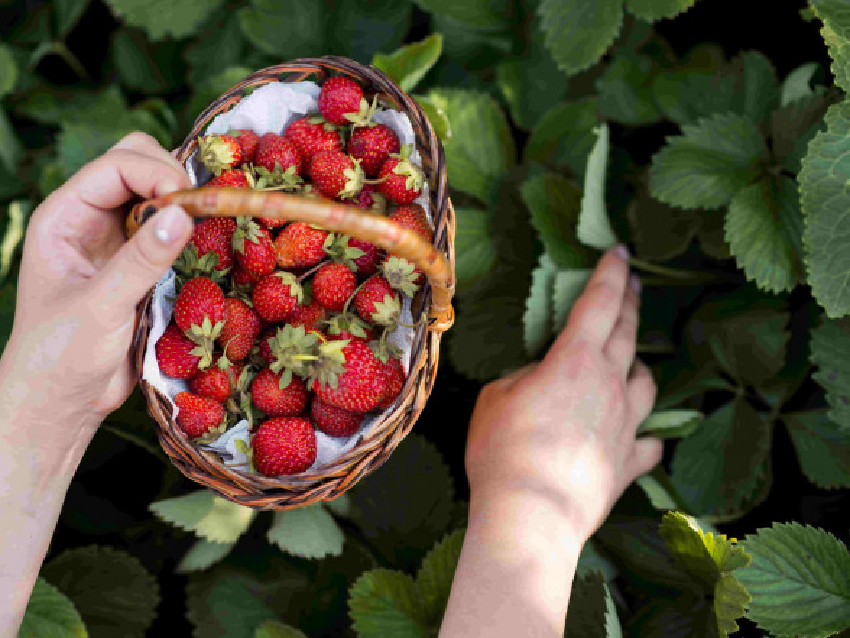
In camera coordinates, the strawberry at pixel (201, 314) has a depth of 603 millimetres.
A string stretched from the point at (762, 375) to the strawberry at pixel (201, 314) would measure 359 millimetres.
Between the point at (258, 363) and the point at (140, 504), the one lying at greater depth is the point at (140, 504).
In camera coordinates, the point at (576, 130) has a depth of 774 millimetres.
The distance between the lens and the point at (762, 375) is 741 millimetres.
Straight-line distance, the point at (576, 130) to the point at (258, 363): 276 millimetres.
